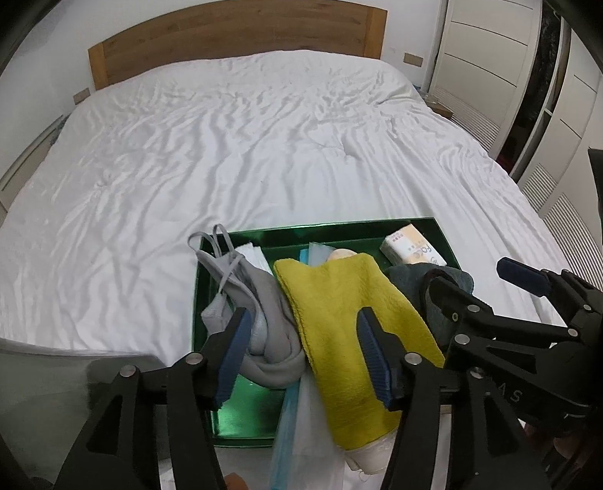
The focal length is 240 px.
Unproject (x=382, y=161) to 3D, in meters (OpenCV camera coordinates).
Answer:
(0.154, -0.160, 0.409)

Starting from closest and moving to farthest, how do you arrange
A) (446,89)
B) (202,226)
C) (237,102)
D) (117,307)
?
(117,307) < (202,226) < (237,102) < (446,89)

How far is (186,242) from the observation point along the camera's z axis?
272mm

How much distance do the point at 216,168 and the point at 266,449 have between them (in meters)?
0.40

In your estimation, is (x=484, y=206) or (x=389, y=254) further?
(x=484, y=206)

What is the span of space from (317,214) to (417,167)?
259mm

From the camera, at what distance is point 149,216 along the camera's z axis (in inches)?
11.67

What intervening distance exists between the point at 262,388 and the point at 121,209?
0.35 meters

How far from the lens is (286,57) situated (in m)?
0.75

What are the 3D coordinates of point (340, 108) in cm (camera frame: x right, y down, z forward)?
(11.0, -38.4, 57.1)

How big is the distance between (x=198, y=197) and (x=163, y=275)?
0.14 meters

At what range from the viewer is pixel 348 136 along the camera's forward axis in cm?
46.1

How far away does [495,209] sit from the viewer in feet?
1.17

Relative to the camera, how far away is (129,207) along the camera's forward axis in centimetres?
30.9

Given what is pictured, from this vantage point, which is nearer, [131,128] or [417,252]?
[417,252]

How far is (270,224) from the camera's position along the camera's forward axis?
297 mm

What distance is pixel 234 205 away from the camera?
1.032ft
